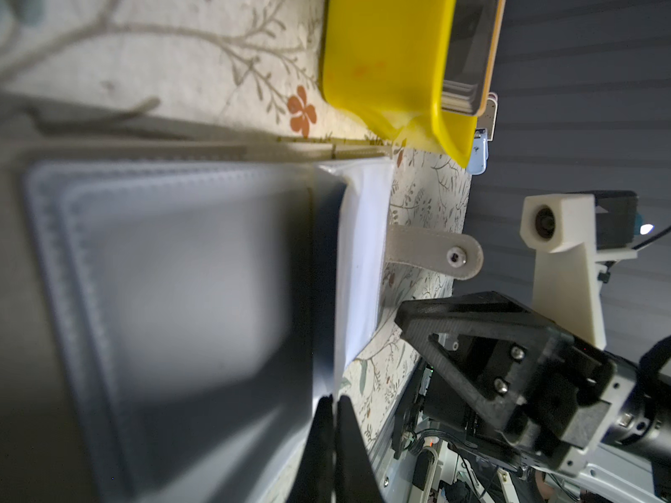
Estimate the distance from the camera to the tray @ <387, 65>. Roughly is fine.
Close to 76mm.

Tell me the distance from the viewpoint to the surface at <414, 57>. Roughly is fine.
Estimated at 70mm.

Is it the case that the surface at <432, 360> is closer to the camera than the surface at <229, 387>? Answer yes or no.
no

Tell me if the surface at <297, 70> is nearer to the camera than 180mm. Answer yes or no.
yes

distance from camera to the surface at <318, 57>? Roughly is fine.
The camera is 91mm from the surface at <318, 57>.

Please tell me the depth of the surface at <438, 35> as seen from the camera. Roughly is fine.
The surface at <438, 35> sits about 66mm away.

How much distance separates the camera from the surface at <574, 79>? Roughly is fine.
Roughly 498mm from the viewpoint.

